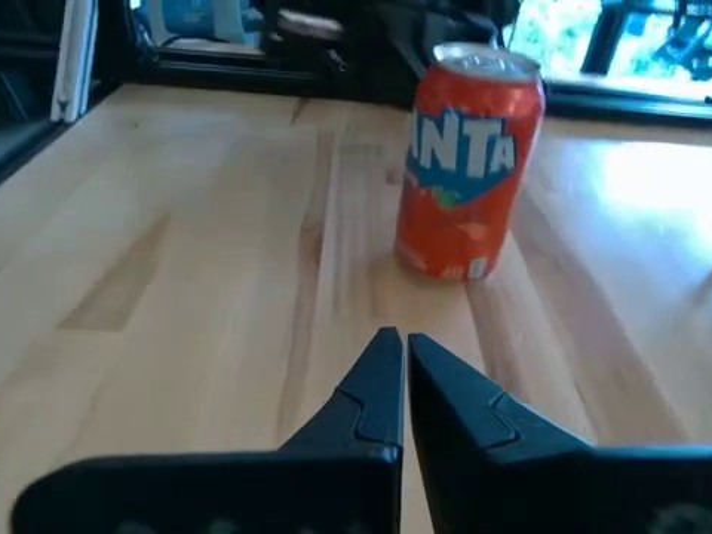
Input: Order the spot at column 493, row 218 and the spot at column 377, row 132 by distance to the camera: which is closest?
Output: The spot at column 493, row 218.
Input: By what amount is the spot at column 134, row 172 deeper than the spot at column 481, row 209 in inches? No need to be exact.
Output: 4 inches.
Input: From the viewpoint of this shot, is the can located at column 469, row 160 under 6 inches away? Yes or no?
Output: No.
Input: From this vantage point, how far off is the spot at column 482, row 344 in inches? No need to be exact.
Output: 10 inches.
Input: What depth would a depth sensor at the camera report for the spot at column 515, row 92 in inches? No need to be exact.
Output: 9 inches.
Input: what is distance of the spot at column 511, row 383 to the camera
Report lengths in inches. No need to be exact.
Output: 9 inches.
